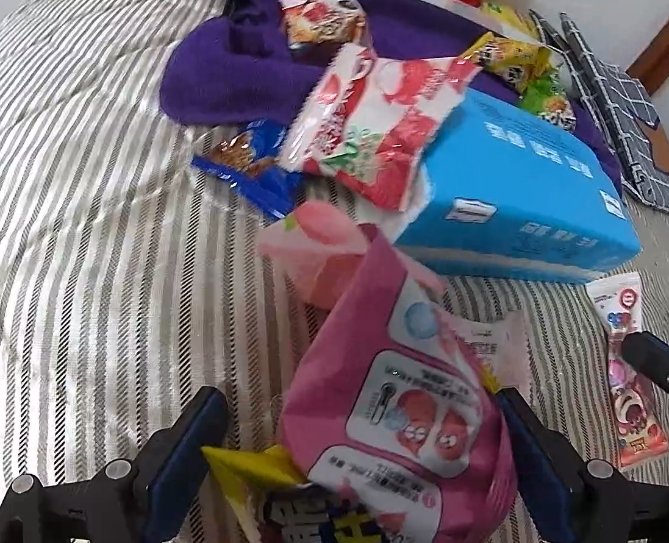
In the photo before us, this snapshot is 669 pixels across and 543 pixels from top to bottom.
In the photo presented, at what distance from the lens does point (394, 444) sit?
0.079 m

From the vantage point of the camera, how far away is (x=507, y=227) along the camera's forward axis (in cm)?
13.6

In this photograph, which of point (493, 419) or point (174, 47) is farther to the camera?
point (174, 47)

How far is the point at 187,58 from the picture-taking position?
0.497 feet

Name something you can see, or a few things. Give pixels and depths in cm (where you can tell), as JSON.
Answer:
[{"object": "pink snack bag", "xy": [396, 435], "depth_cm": 8.0}, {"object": "red-and-white candy bag", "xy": [372, 124], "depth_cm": 12.2}, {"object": "yellow-edged packet", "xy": [244, 472], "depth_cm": 7.9}, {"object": "red packet", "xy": [317, 21], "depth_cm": 16.5}, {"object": "purple towel", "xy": [219, 69], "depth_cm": 15.3}, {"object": "striped bedspread", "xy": [30, 246]}]

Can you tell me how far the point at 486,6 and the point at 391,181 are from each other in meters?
0.432

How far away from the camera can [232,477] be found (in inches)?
3.18

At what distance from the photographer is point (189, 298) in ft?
0.434

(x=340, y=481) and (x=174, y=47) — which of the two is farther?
(x=174, y=47)

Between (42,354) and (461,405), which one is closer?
(461,405)

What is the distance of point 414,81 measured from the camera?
0.380 feet

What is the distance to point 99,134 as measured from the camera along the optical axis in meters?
0.156

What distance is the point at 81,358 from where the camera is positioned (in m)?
0.109

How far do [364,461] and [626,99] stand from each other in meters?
0.667

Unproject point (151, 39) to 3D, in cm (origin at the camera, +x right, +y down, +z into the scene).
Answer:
(-13.2, -16.6, 20.7)

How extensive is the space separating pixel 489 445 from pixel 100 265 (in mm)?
146

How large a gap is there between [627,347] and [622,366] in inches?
0.75

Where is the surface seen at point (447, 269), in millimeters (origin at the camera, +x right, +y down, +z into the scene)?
(51, -1, 166)
